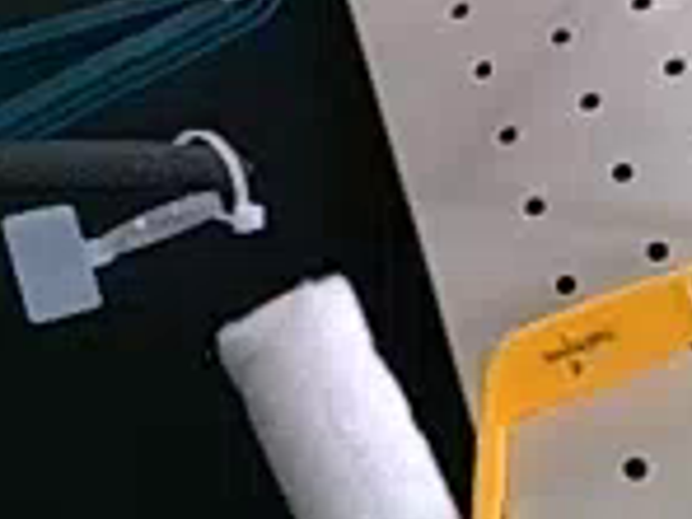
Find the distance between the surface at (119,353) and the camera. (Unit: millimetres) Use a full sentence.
The surface at (119,353) lies at roughly 380 millimetres from the camera.
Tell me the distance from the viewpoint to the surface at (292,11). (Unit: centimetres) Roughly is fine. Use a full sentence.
From the viewpoint of this photo, the surface at (292,11) is 42 centimetres away.
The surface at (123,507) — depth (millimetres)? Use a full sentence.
The camera is separated from the surface at (123,507) by 354 millimetres.
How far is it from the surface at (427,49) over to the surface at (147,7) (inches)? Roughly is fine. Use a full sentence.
A string stretched from the surface at (427,49) to the surface at (147,7) would measure 5 inches.
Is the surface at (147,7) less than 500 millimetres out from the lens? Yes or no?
Yes
